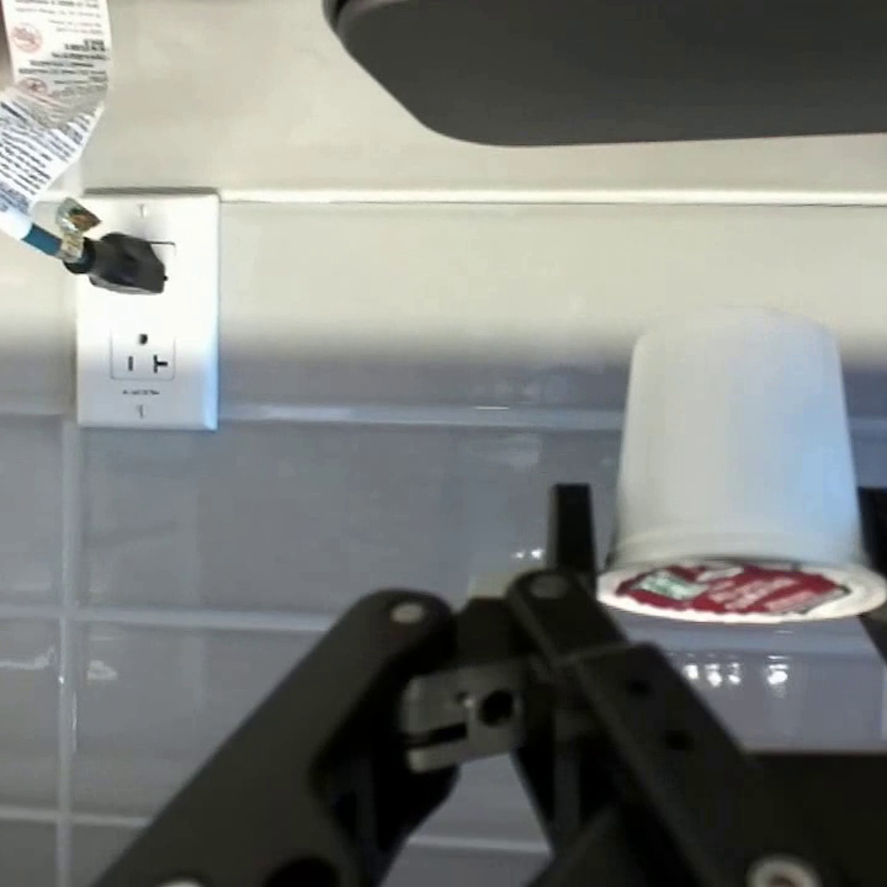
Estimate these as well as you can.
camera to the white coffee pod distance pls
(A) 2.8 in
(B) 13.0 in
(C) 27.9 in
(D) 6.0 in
D
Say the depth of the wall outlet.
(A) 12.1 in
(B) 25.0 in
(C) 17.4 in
C
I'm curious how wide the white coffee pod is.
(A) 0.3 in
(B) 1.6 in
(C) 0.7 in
B
